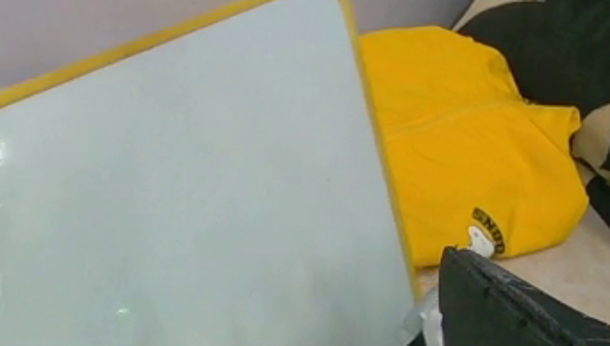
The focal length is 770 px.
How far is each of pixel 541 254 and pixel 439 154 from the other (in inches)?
4.71

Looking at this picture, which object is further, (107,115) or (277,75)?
(277,75)

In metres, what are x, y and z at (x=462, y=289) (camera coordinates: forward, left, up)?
(0.142, -0.028, -0.021)

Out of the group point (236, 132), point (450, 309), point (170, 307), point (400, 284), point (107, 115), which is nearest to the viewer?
point (450, 309)

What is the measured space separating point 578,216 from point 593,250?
0.038m

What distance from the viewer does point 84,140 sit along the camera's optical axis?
0.933ft

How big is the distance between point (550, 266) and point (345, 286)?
0.302 metres

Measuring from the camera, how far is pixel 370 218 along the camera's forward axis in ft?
1.387

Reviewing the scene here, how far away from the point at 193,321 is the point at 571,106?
47.5 cm

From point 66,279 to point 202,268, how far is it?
0.219ft

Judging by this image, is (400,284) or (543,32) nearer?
(400,284)

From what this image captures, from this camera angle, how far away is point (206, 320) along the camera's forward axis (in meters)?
0.332

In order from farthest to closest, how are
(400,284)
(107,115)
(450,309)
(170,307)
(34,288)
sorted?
(400,284), (170,307), (107,115), (34,288), (450,309)

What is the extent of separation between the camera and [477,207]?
2.066ft

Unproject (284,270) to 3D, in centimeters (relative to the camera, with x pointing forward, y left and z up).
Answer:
(37.0, 1.1, -4.6)

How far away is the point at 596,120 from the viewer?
0.681 metres

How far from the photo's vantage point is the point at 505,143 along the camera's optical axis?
666mm

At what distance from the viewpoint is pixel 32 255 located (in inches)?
10.59

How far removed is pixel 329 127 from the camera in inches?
15.47

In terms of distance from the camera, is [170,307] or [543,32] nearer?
[170,307]

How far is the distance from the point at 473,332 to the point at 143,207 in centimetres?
19.4

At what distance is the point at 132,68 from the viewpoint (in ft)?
0.984

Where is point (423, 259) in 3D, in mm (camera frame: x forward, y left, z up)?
(593, -86, -65)
